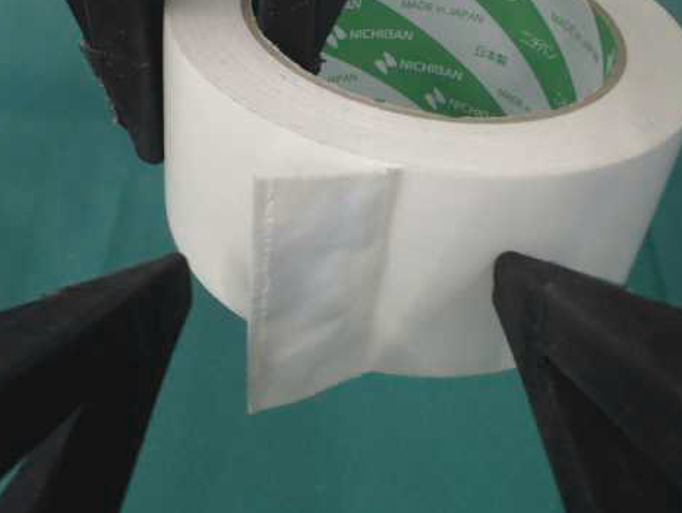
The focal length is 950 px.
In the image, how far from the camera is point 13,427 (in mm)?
94

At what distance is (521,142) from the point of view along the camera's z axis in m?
0.155

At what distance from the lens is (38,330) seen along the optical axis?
11.0 cm

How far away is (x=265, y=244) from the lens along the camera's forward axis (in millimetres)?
146

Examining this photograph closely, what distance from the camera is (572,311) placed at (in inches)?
4.65

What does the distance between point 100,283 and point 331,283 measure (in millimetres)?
40

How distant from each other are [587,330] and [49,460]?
7.0cm

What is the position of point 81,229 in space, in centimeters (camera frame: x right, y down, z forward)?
(-11.1, -1.2, 41.0)

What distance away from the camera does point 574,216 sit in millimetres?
158

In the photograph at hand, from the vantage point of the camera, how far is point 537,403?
138mm

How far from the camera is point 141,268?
0.459 ft

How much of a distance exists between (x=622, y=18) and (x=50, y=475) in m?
0.141

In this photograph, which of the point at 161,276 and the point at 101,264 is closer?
the point at 161,276

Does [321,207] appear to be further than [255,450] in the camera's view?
No

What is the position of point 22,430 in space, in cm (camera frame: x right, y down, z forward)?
(-3.2, 1.7, 9.6)

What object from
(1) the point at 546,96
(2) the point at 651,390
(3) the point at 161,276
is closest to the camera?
(2) the point at 651,390

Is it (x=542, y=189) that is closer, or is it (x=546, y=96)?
(x=542, y=189)

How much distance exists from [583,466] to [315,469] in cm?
22.6

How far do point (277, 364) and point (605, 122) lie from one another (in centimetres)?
6.9

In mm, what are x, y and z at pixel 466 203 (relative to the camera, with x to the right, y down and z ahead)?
(20, -8, 151)

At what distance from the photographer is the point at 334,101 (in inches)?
6.27

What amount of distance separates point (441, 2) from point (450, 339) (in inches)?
3.59

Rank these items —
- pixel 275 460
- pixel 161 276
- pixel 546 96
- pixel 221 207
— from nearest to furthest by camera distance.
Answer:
pixel 161 276 → pixel 221 207 → pixel 546 96 → pixel 275 460
